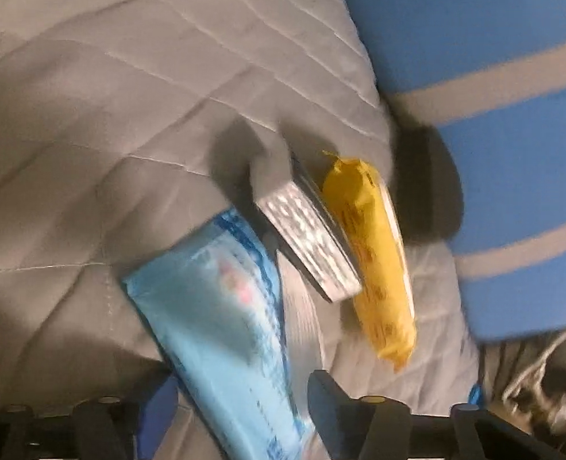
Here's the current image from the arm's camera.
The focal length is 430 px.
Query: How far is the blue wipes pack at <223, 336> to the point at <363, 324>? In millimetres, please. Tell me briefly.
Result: Around 137 millimeters.
